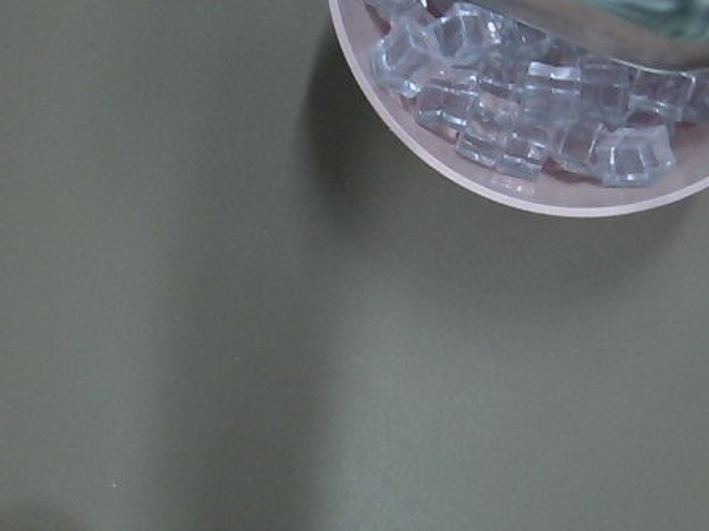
- The spot at (418, 11) vs the spot at (263, 237), which is nearer the lens?
A) the spot at (418, 11)
B) the spot at (263, 237)
- A
- Check: the spot at (477, 269) nearer than 9 in to camera?
A) Yes
B) No
- B
- What distance is the spot at (586, 353) from the camera at?
A) 15.0 in
B) 7.7 in
- A
- Is the spot at (505, 267) in excess of 10 in from the lens?
A) Yes
B) No
- A
- Which one is deeper in the image, the spot at (230, 288) or the spot at (663, 105)?
A) the spot at (230, 288)
B) the spot at (663, 105)
- A
- Report the point-to-point distance between the spot at (586, 353) and the spot at (263, 237).
A) 7.2 in
B) 2.7 in
C) 4.4 in
- A
- How far is the spot at (418, 11) from the spot at (230, 288)?
A) 6.7 in
B) 3.3 in
C) 1.6 in
- A
